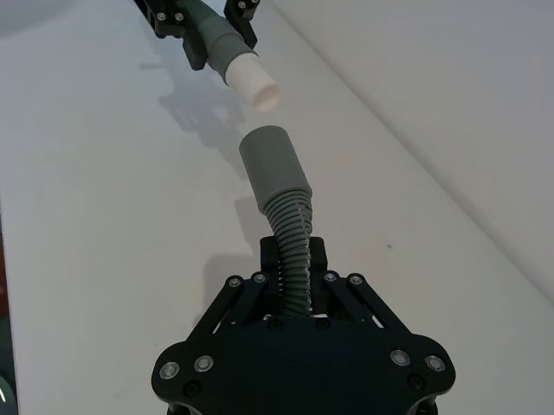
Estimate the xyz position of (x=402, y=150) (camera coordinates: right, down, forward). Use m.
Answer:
(0.183, -0.086, 0.504)

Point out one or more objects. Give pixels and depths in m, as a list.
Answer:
- wider grey socket [273, 169]: 0.173 m

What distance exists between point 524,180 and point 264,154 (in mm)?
416

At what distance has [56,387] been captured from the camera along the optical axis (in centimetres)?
21.8

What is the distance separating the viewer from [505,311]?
36.4cm

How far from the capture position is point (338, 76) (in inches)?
24.07

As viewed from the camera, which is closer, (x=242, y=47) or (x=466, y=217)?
(x=242, y=47)

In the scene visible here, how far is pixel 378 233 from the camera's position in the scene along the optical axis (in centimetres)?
38.4

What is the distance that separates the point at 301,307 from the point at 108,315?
7.14 inches

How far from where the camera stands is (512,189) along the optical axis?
449 millimetres

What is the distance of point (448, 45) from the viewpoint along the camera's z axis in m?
0.455

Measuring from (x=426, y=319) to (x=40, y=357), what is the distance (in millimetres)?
323

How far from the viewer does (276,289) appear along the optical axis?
0.150 metres

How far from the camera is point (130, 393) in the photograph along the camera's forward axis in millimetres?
226

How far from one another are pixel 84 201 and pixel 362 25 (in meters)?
0.492

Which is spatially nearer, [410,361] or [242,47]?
[410,361]

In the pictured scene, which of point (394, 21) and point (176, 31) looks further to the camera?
point (394, 21)

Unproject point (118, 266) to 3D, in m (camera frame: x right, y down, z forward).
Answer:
(-0.135, 0.050, 0.285)
